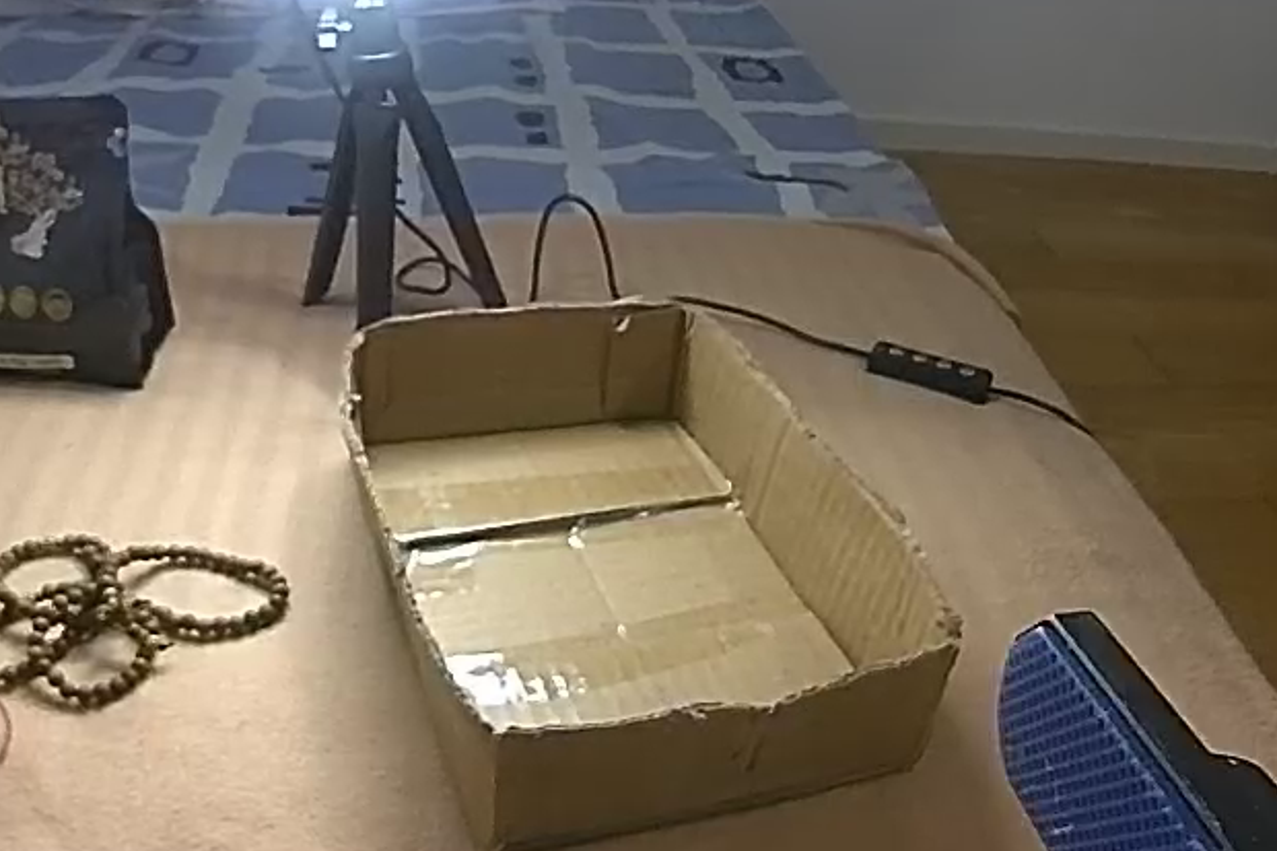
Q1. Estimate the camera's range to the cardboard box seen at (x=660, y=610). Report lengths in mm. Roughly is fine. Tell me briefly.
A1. The camera is 476 mm from the cardboard box seen at (x=660, y=610).

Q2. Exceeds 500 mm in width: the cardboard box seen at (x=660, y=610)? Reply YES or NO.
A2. NO

